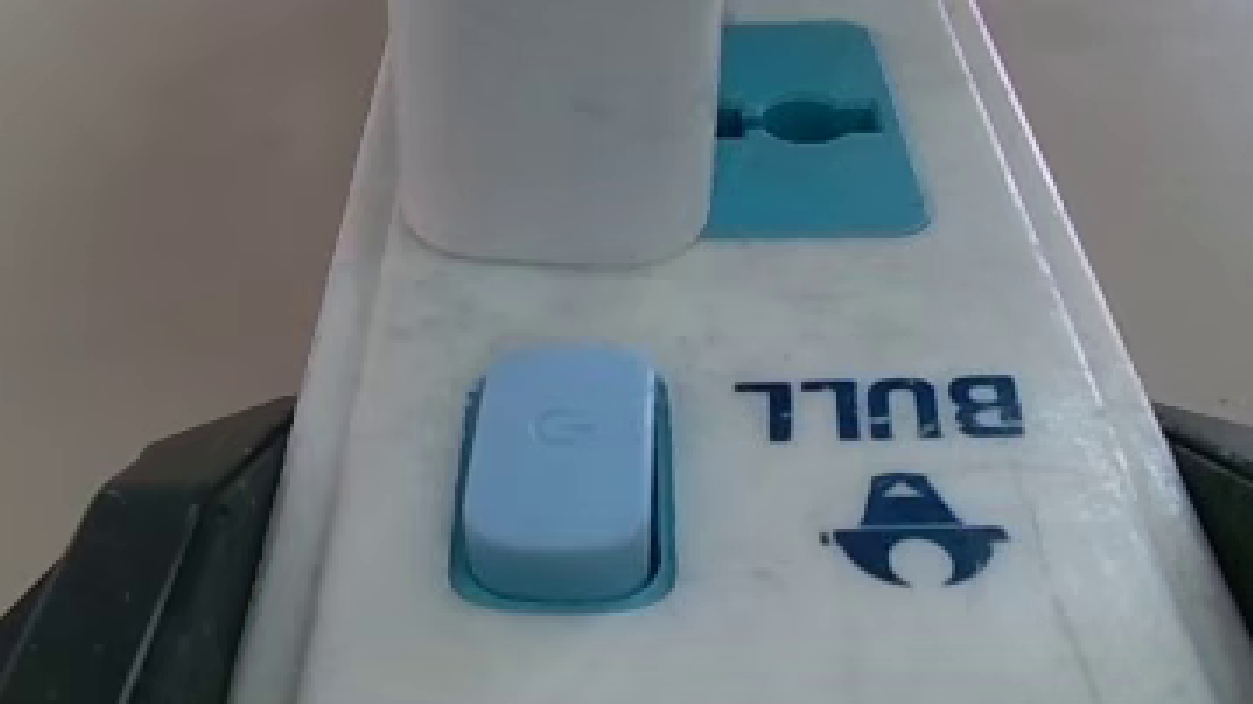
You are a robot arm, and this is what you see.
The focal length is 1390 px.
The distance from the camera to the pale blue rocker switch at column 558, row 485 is 3 in.
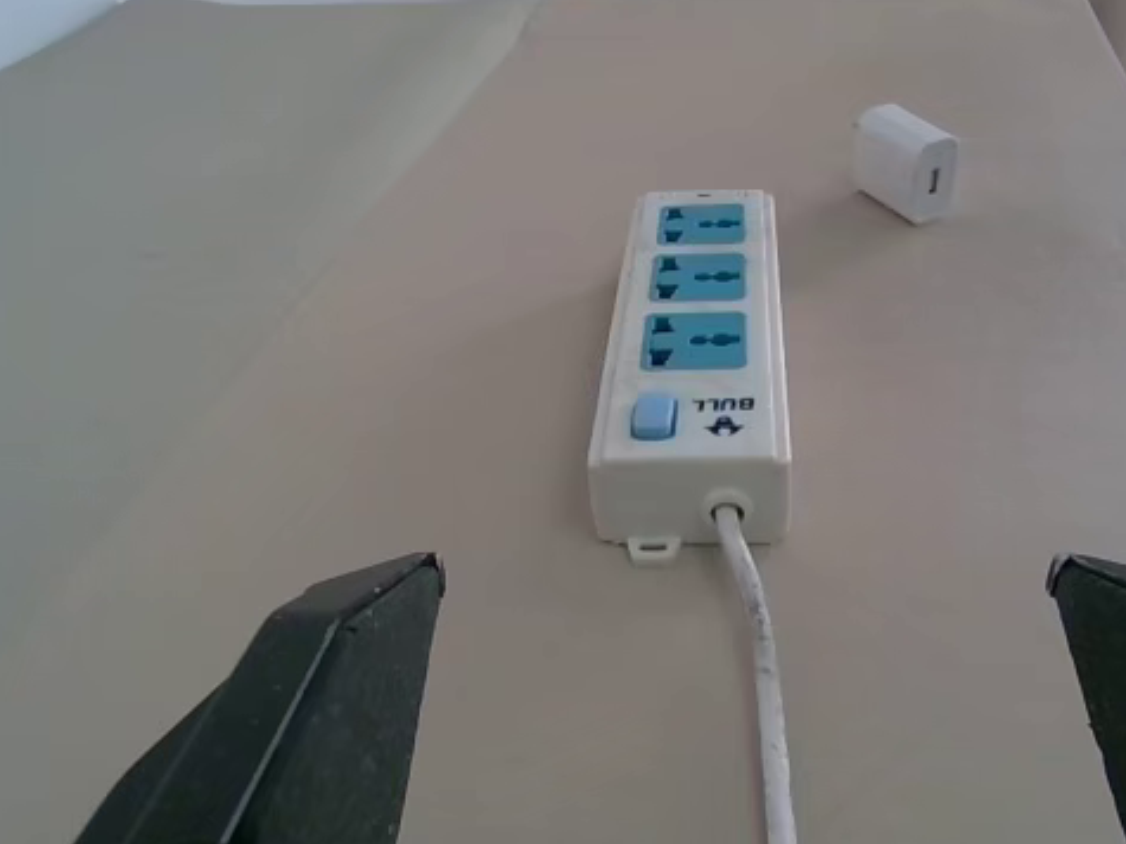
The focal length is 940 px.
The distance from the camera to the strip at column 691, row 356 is 11 in.
